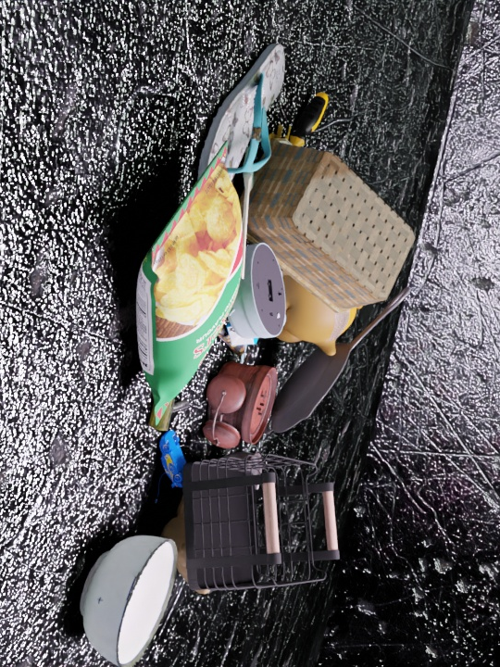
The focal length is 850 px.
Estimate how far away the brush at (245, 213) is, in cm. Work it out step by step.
Edge pixels: (253, 141), (240, 277)
True size across the view ≈ 16.8 cm
Size in pixels = sqrt((253 - 240)^2 + (277 - 141)^2) = 137 px
Depth = focal length * true size / size in pixels = 850 * 16.8 / 137 = 104.2 cm
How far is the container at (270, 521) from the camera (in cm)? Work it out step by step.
Edge pixels: (183, 519), (336, 519)
True size across the view ≈ 20.5 cm
Size in pixels = 336 - 183 = 153 px
Depth = focal length * true size / size in pixels = 850 * 20.5 / 153 = 113.9 cm
